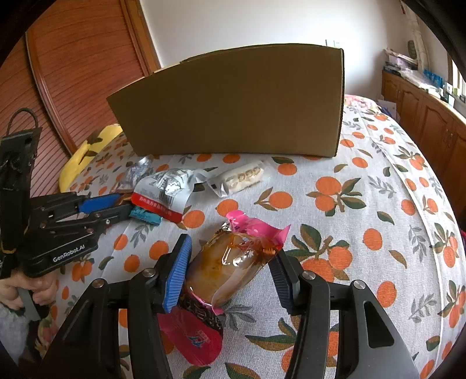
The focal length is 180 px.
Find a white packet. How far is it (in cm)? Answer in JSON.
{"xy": [233, 180], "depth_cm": 16.8}
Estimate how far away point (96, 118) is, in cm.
64.9
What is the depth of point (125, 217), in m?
0.17
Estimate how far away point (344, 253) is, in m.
0.11
